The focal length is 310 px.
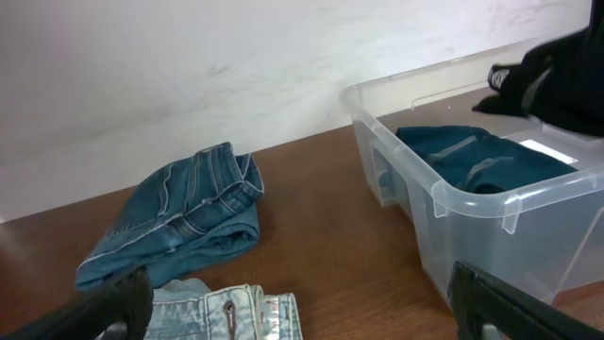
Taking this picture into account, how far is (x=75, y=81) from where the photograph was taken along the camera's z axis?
0.521 metres

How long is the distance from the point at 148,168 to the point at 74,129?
14.2cm

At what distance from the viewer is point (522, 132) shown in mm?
451

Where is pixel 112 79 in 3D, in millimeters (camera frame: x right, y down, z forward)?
(-332, -159, 530)

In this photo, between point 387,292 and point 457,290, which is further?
point 387,292

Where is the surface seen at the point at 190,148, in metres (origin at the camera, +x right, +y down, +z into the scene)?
(-0.224, -0.044, 0.606)

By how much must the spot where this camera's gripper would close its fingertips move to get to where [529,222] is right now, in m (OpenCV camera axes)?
(0.134, -0.003, 0.083)

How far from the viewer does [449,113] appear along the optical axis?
419 millimetres

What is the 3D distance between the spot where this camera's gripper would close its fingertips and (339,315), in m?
0.203

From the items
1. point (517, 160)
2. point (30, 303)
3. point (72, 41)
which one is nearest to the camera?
point (517, 160)

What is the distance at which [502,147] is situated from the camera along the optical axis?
1.012 ft

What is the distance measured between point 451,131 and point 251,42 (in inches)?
14.45

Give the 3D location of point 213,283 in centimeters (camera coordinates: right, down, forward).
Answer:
(-9.9, 12.6, 34.0)

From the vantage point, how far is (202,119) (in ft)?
1.920

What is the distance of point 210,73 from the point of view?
0.551 m

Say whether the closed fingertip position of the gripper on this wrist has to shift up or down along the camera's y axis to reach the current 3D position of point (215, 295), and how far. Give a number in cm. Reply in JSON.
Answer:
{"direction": "down", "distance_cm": 6.9}

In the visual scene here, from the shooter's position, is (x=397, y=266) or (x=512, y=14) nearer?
(x=397, y=266)

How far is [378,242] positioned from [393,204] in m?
0.068

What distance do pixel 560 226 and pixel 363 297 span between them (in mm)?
163

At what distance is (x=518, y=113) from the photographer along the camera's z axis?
27.1 centimetres

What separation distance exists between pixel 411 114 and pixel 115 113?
51.0 centimetres

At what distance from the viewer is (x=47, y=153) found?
0.565 meters

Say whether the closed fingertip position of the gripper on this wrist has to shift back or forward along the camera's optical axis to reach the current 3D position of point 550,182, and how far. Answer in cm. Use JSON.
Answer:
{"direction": "forward", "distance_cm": 6.6}

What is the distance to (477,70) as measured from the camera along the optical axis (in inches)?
15.45

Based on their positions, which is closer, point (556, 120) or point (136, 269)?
point (136, 269)

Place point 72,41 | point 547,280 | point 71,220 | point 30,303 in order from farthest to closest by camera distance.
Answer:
point 71,220 > point 72,41 > point 30,303 > point 547,280

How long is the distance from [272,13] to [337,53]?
136mm
